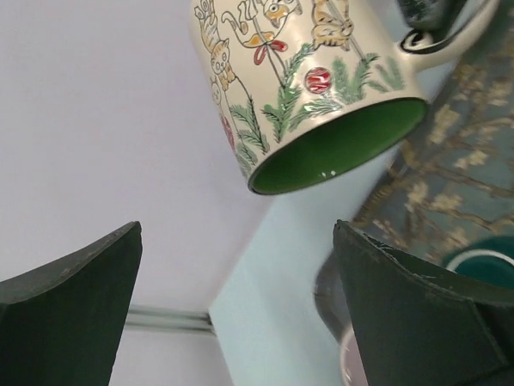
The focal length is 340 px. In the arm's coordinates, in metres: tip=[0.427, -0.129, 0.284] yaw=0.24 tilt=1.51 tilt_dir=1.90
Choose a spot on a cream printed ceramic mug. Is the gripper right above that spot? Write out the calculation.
Cream printed ceramic mug: pixel (316, 91)
Where the gripper would land: (509, 307)
Offset right in the picture ≈ 0.048 m (measured parallel to the ground, though from here the point appears left of the landing spot)
Offset up in the picture ≈ 0.050 m
Picture right, in the arm's axes = (cos(yaw), sin(yaw)) = (cos(0.24), sin(0.24)) = (0.971, 0.238)
Picture up, in the arm's axes = (-sin(yaw), cos(yaw)) = (-0.238, 0.971)
Move = offset right · picture right + offset up · picture up = 0.048 · (0.971, 0.238) + 0.050 · (-0.238, 0.971) = (0.035, 0.060) m
Target = tip + move = (0.427, -0.129) + (0.035, 0.060) = (0.462, -0.069) m
Distance to move = √(0.035² + 0.060²) = 0.069 m
Lined up (within 0.02 m)? 0.069 ≥ 0.02, so no
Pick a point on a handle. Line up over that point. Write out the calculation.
Handle: pixel (425, 53)
Where the gripper would land: (509, 307)
Offset right in the picture ≈ 0.080 m (measured parallel to the ground, though from here the point appears left of the landing spot)
Offset up in the picture ≈ 0.074 m
Picture right, in the arm's axes = (cos(yaw), sin(yaw)) = (cos(0.24), sin(0.24)) = (0.971, 0.238)
Picture up, in the arm's axes = (-sin(yaw), cos(yaw)) = (-0.238, 0.971)
Move = offset right · picture right + offset up · picture up = 0.080 · (0.971, 0.238) + 0.074 · (-0.238, 0.971) = (0.060, 0.091) m
Target = tip + move = (0.427, -0.129) + (0.060, 0.091) = (0.487, -0.038) m
Distance to move = √(0.060² + 0.091²) = 0.109 m
Lined up to begin with (within 0.02 m)? 0.109 ≥ 0.02, so no
